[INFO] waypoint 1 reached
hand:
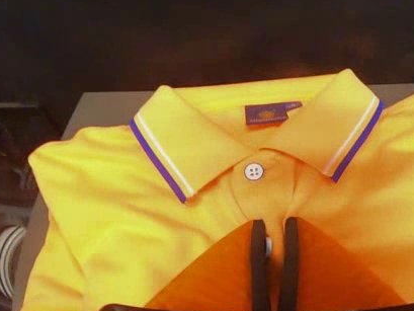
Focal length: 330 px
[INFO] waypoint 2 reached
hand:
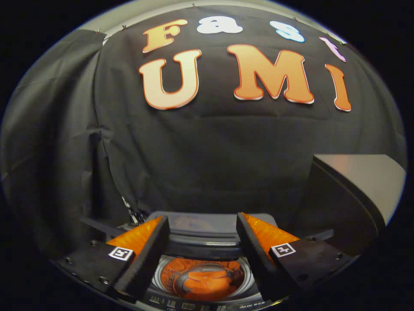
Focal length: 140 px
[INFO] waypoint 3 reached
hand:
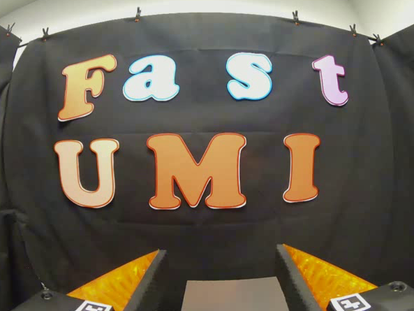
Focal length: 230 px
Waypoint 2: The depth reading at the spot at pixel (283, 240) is 0.078 m.
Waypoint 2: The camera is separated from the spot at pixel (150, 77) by 0.550 m.
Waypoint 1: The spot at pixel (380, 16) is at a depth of 0.496 m.
